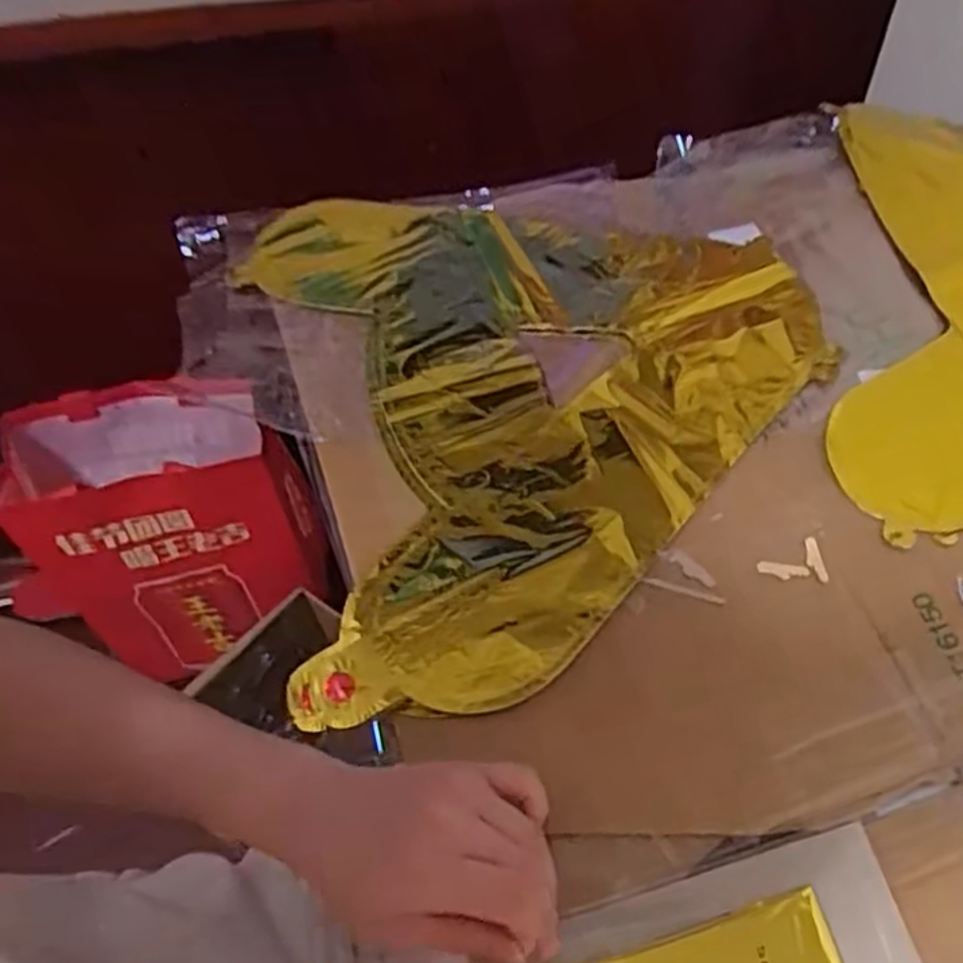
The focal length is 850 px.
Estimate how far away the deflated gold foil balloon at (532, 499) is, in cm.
51.0
